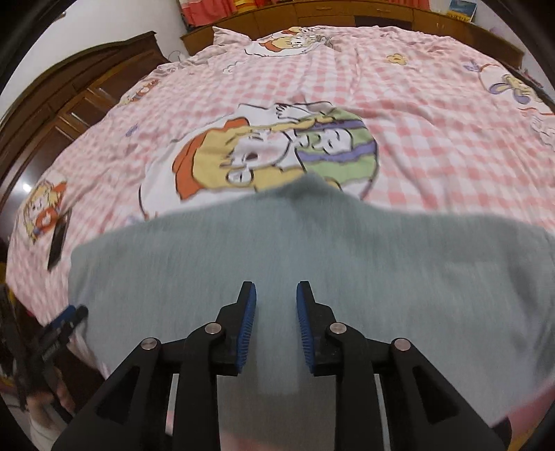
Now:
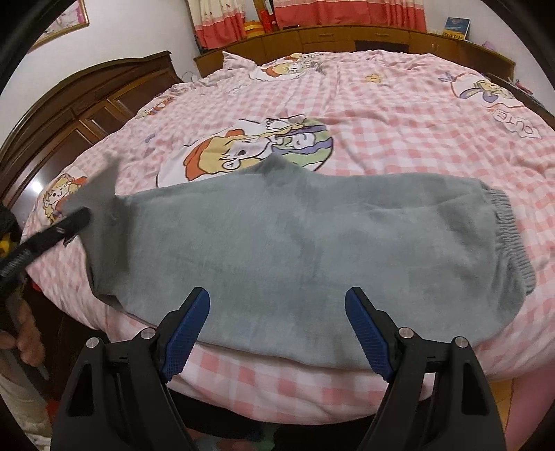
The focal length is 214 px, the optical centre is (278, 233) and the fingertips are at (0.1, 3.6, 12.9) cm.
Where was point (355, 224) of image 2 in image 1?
[428, 293]
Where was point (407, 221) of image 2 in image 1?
[480, 287]
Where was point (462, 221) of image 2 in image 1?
[528, 287]
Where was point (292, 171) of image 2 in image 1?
[336, 201]
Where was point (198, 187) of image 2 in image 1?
[204, 221]
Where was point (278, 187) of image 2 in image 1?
[317, 228]
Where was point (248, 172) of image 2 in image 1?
[270, 197]
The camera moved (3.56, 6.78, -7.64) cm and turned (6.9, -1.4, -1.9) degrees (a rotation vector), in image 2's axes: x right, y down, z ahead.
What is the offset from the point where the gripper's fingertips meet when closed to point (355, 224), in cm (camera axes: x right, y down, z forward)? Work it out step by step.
In image 1: (428, 293)
Lens distortion: too large to triangulate
Depth by eye ≈ 18.6 cm
Right of the camera ≈ 7.0 cm
Down from the camera ≈ -0.8 cm
From the fingertips = (right, down, depth) - fingertips = (7.0, -0.8, 18.6) - (0.1, 3.6, 12.9) = (6.9, -4.4, 5.7) cm
Would closing now pinch that exact spot? no
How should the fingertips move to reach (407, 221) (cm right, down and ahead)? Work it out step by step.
In image 1: (480, 287)
Lens distortion: too large to triangulate
Depth by eye ≈ 16.9 cm
Right of the camera ≈ 11.7 cm
Down from the camera ≈ -1.1 cm
From the fingertips = (right, down, depth) - fingertips = (11.7, -1.1, 16.9) - (0.1, 3.6, 12.9) = (11.6, -4.7, 4.0) cm
Would closing now pinch that exact spot? no
